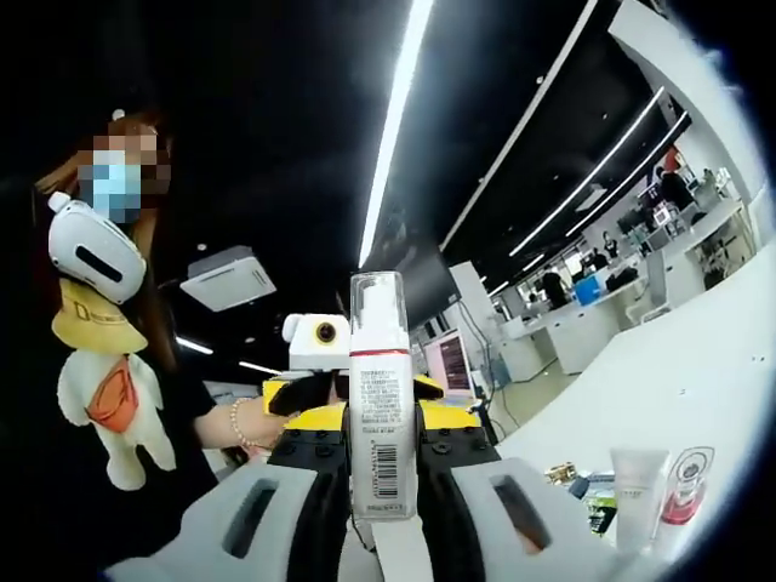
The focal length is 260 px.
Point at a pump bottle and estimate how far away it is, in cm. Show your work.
Location: (381, 411)
Endpoints: (349, 396), (414, 395)
Span in pixels = sqrt((414 - 349)^2 + (396 - 395)^2) = 65 px
Actual span ≈ 2.7 cm
Depth = focal length * actual span / span in pixels = 260 * 2.7 / 65 = 10.8 cm
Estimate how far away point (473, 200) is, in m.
3.200
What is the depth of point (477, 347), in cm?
425.7
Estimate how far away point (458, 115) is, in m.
1.942
